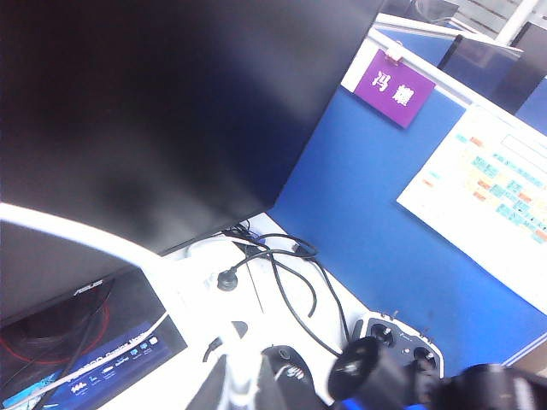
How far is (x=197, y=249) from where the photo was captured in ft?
2.220

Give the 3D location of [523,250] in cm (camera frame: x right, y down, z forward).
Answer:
(37.5, 6.9, 60.3)

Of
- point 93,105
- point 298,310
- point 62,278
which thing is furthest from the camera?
point 298,310

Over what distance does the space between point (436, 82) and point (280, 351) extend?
0.484 m

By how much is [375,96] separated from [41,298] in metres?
0.572

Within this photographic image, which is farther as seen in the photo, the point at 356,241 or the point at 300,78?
the point at 356,241

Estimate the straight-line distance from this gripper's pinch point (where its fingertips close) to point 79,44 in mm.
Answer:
207

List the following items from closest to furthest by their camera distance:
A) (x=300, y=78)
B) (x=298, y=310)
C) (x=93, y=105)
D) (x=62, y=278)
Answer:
1. (x=93, y=105)
2. (x=62, y=278)
3. (x=300, y=78)
4. (x=298, y=310)

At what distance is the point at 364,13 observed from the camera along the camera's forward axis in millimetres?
423

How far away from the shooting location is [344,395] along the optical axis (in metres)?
0.312

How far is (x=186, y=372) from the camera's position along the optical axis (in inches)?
20.64

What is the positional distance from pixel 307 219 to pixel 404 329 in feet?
0.962

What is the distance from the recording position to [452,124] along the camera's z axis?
2.030 feet

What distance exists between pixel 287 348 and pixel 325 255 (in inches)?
11.86

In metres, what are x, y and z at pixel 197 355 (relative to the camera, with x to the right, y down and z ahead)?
(-0.118, 0.210, 0.547)

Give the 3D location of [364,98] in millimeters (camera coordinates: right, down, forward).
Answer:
(148, -191, 690)

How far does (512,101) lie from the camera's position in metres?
1.427

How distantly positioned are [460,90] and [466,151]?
9.6 centimetres

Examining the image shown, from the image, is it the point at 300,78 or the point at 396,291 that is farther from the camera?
the point at 396,291

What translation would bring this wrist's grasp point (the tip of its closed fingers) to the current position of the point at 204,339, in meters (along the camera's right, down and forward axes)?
(-0.101, 0.155, 0.468)

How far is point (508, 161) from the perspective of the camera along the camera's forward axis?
0.583 metres

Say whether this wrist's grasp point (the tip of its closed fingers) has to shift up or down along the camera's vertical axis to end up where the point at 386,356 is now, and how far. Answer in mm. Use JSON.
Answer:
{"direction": "down", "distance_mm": 85}

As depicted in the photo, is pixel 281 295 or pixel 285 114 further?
pixel 281 295

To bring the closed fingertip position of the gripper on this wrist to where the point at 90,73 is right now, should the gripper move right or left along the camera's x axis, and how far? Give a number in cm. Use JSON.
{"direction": "left", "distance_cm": 10.6}

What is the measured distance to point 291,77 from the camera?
0.402 metres

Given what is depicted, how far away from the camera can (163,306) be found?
0.576m

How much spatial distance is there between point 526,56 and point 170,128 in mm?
1385
